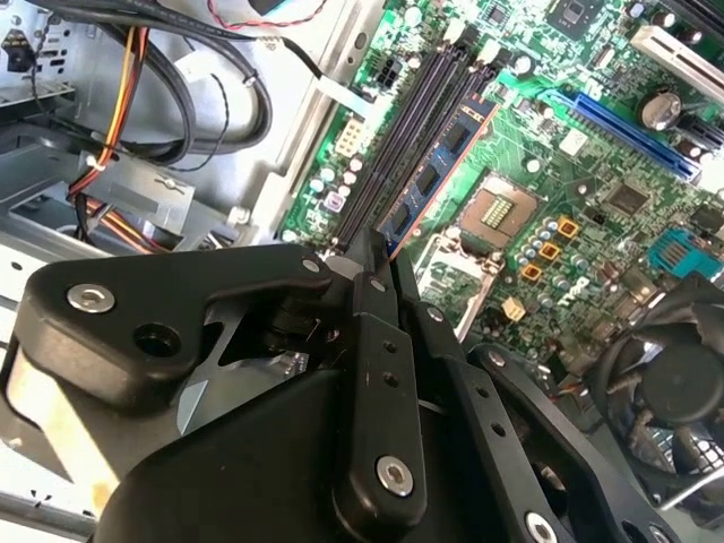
Operator: What is the depth value of the spot at pixel x=97, y=157 in cm? A rough figure will do.
Robot: 23
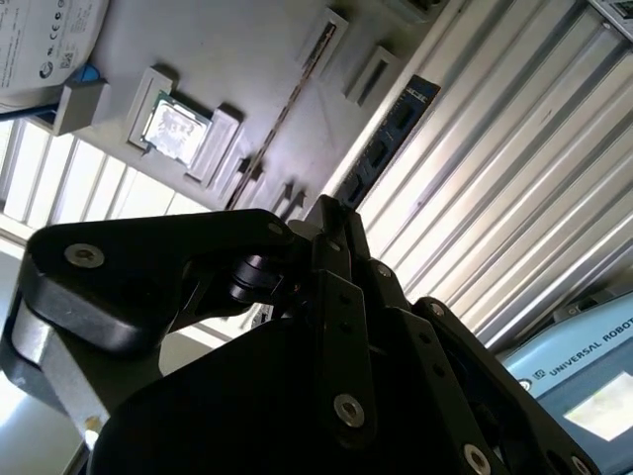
Operator: What is the depth value of the spot at pixel x=80, y=128 in cm? A rough figure will do.
Robot: 25
